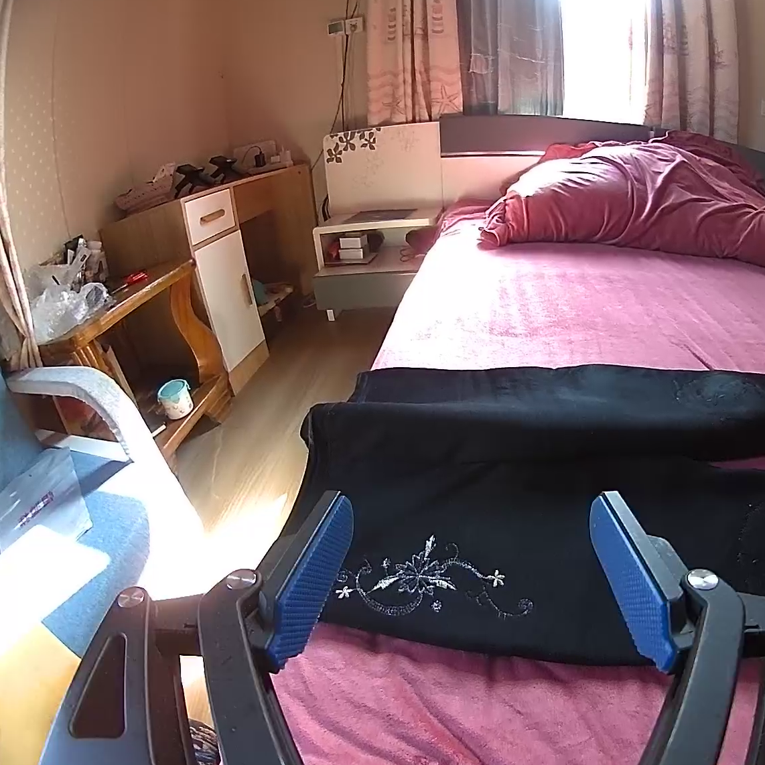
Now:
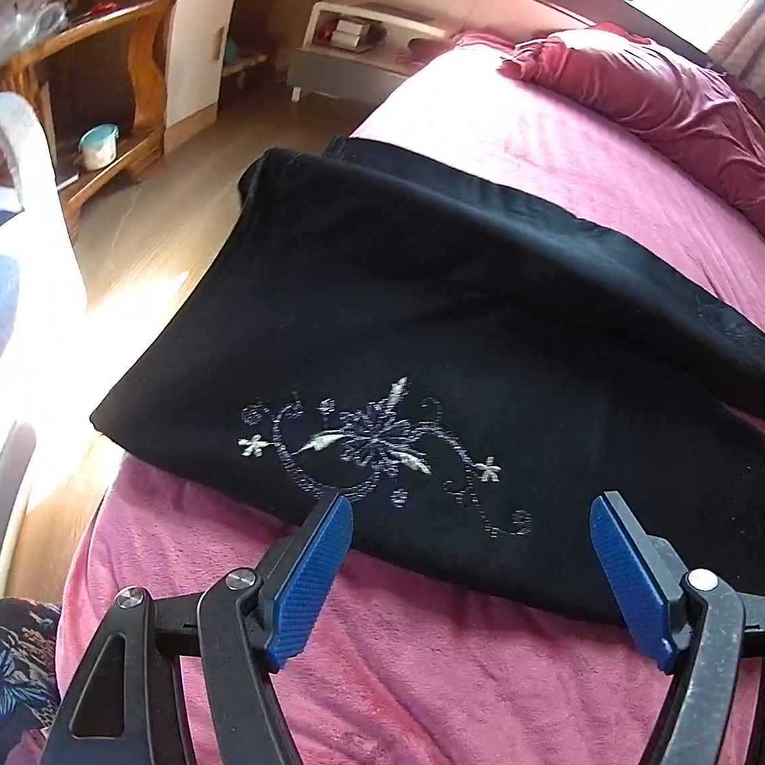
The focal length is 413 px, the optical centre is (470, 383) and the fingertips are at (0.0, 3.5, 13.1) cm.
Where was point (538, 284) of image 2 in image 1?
[519, 442]
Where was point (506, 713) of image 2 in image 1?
[534, 738]
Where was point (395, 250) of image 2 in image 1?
[414, 454]
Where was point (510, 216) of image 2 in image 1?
[496, 395]
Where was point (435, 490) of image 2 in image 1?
[460, 598]
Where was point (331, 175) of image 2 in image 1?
[359, 415]
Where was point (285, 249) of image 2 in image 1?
[343, 473]
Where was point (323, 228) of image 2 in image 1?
[363, 453]
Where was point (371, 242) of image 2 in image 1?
[397, 453]
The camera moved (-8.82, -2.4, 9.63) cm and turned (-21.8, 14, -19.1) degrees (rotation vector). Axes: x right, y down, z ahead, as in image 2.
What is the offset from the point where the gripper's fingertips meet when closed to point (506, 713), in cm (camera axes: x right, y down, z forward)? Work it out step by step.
Match in image 1: (534, 738)
Lens distortion: too large to triangulate
Depth by eye ≈ 14.4 cm
Right of the camera ≈ 1.7 cm
Down from the camera ≈ 15.1 cm
Offset = (right, down, depth) − fingertips = (1.7, 15.1, 14.4) − (0.0, 3.5, 13.1) = (1.7, 11.6, 1.3) cm
Between the fingers? no
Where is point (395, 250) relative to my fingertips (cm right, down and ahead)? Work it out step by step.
Match in image 1: (414, 454)
Lens distortion: small
Corrected for the turn = (414, 454) rotated by (21.8, -14, 19.1) degrees = (309, 254)
Shift in x = 309 − 395 = -86 px
Pixels from centre = 309 − 470 = -161 px
Depth = (focal length × move right − pixels from centre × move ahead) / shift = (413 × (-8.82) − (-161) × 9.63) / (-86) = (-3642.66 − (-1550.43)) / (-86) = -2092.23 / (-86) = 24.3 cm
Right of the camera ≈ -4.6 cm
Down from the camera ≈ -8.2 cm
Offset = (right, down, depth) − fingertips = (-4.6, -8.2, 24.3) − (0.0, 3.5, 13.1) = (-4.6, -11.7, 11.2) cm
Between the fingers? no
